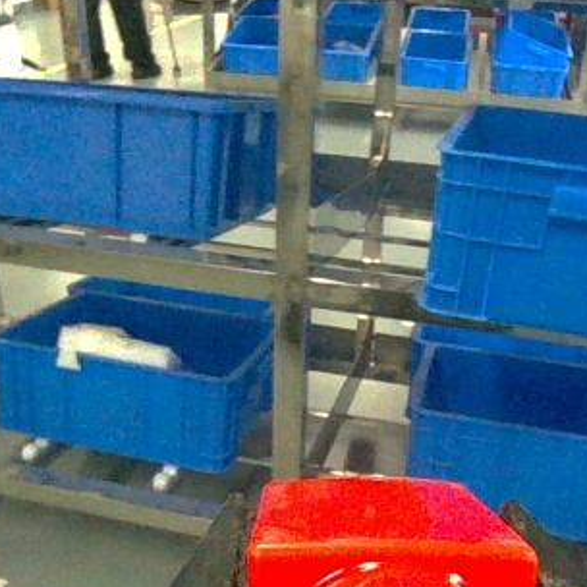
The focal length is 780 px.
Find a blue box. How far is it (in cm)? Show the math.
Position in the image: (161, 163)
Edge pixels: (72, 220), (81, 86)
Size in pixels = sqrt((81 - 72)**2 + (220 - 86)**2) = 134 px
Physical size ~ 17.1 cm
Distance from the camera = focal length * physical size / size in pixels = 780 * 17.1 / 134 = 99.5 cm
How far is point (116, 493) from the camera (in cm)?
118.8
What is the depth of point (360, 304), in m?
0.90
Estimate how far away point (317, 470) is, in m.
1.25
